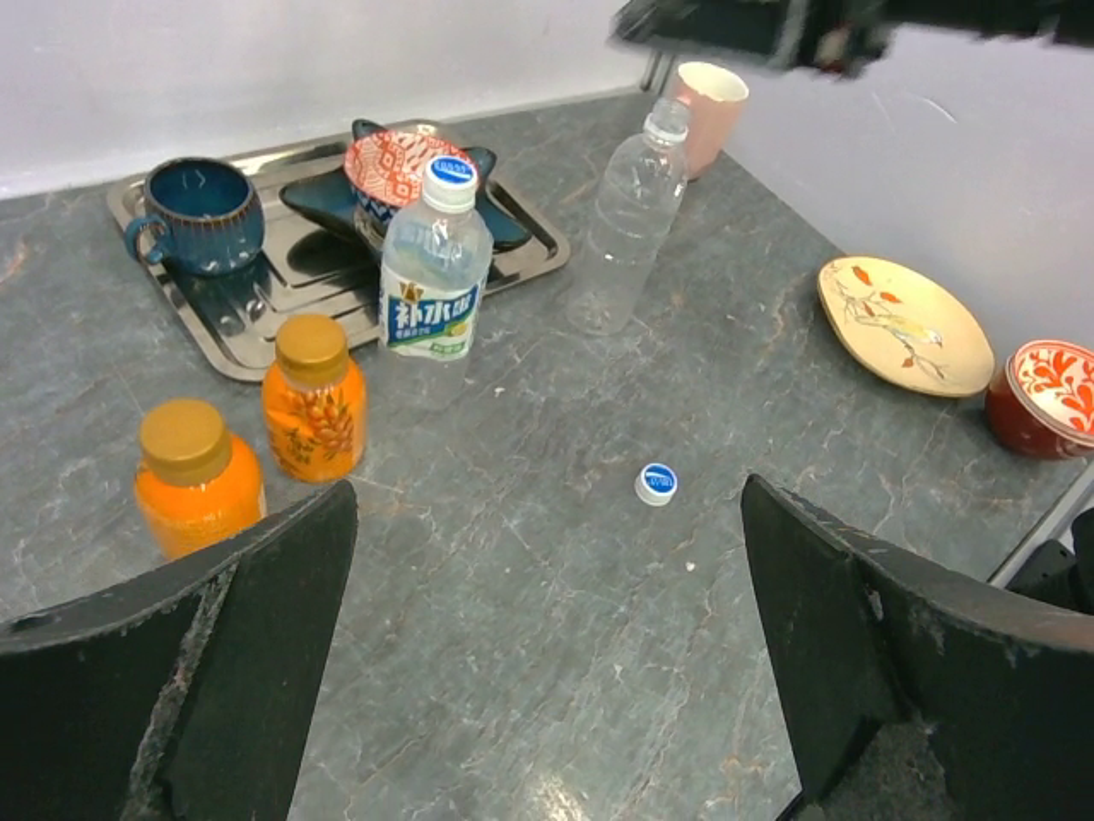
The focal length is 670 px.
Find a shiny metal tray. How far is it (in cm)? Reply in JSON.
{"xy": [257, 336], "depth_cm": 52.1}
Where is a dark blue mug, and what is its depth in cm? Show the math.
Pixel: (190, 206)
Edges: (187, 270), (210, 160)
Apparent size = √((210 − 187)² + (270 − 160)²) = 112 px
Real size ≈ 9.2 cm
Distance from the camera = focal length × real size / apparent size = 670 × 9.2 / 112 = 55.0 cm
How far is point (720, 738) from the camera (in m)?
0.422
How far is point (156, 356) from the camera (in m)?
0.490
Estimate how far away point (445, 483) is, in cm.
48.6
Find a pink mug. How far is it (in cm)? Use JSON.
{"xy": [710, 112], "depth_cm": 72.5}
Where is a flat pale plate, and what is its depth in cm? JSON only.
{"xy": [903, 322], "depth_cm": 72.8}
